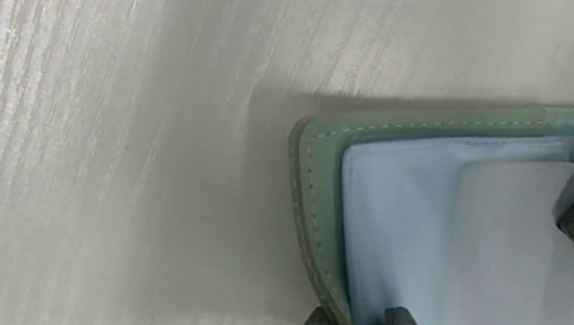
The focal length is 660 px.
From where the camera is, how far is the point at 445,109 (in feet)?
0.45

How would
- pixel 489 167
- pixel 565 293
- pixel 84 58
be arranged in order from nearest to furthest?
1. pixel 84 58
2. pixel 489 167
3. pixel 565 293

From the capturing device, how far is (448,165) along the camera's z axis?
5.52 inches

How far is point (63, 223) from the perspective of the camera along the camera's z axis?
131 mm

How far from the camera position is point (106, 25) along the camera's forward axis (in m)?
0.12

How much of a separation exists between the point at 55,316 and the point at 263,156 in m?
0.05

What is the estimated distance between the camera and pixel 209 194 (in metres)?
0.13

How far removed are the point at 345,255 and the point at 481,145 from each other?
0.123 feet

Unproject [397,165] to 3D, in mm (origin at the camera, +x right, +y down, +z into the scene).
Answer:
(23, 1, 136)

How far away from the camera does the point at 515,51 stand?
13.4cm

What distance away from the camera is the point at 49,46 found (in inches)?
4.71

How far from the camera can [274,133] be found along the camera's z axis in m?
0.13

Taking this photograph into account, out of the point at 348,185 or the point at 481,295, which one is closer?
the point at 348,185

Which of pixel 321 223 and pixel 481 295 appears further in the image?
pixel 481 295

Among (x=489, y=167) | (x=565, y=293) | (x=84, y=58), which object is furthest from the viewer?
(x=565, y=293)

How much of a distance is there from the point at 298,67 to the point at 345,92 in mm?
11

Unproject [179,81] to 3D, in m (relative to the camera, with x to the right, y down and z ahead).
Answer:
(-0.019, -0.014, 0.125)

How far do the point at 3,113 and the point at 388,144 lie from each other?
7.0 cm

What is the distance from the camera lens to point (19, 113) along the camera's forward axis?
4.82 inches

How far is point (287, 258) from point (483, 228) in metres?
0.05

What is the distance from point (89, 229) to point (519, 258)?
0.10 metres

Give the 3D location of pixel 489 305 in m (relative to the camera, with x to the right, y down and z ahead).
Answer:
(0.051, 0.036, 0.158)
